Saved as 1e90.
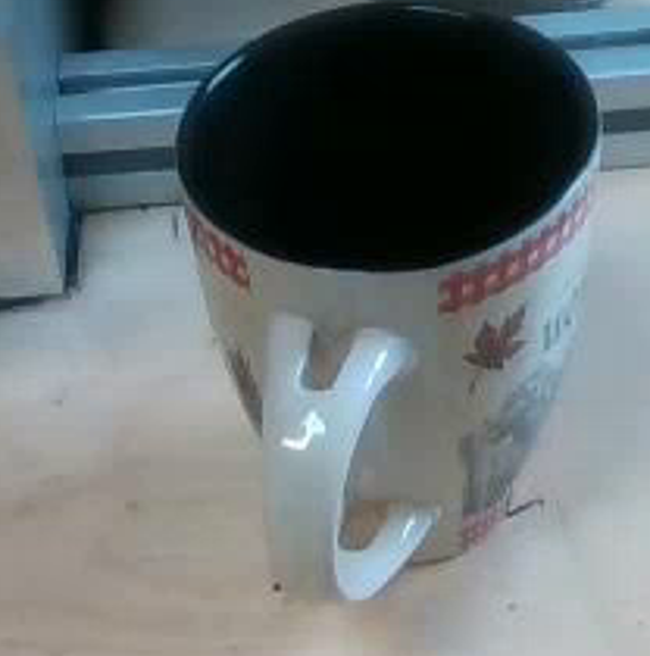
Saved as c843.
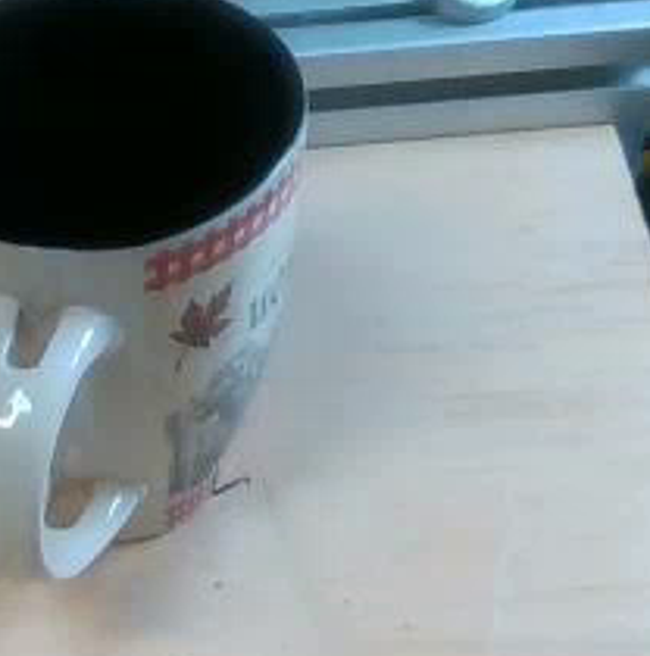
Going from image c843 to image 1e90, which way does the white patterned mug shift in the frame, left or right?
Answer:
right
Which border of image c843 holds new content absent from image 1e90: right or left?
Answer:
right
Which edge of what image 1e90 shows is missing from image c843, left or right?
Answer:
left
